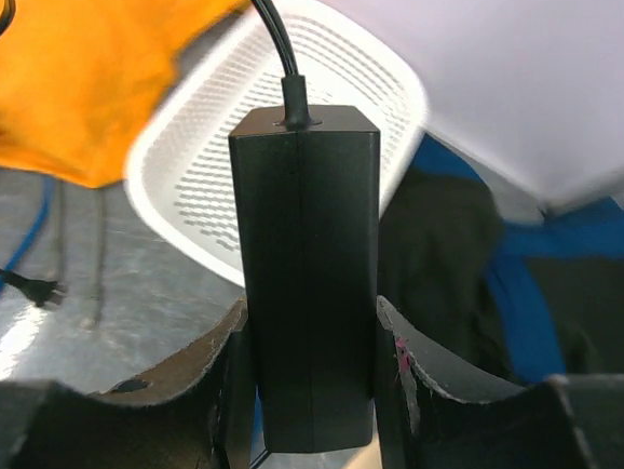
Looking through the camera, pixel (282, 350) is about 12.1 cm away.
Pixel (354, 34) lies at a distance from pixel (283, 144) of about 48.8 cm.
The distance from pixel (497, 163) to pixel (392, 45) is 23.9 cm.
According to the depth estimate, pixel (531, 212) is 63.2 cm from the camera.
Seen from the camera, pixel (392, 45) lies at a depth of 54.8 cm.
